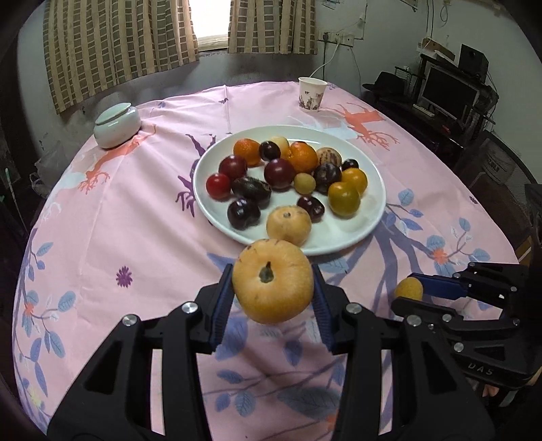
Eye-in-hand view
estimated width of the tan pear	0.041 meters
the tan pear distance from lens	0.095 meters
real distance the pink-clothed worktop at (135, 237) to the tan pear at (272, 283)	0.218 meters
